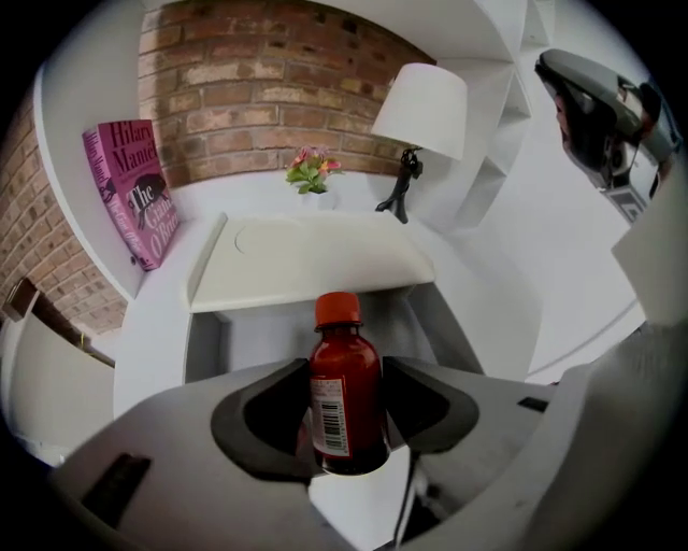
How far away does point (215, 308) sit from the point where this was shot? 10.6 cm
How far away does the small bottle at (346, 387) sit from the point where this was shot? 7.6 cm
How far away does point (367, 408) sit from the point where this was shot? 7.4 cm
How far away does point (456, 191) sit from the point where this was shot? 34.1 cm
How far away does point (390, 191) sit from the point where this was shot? 48.8 cm
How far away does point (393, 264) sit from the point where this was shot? 16.0 cm
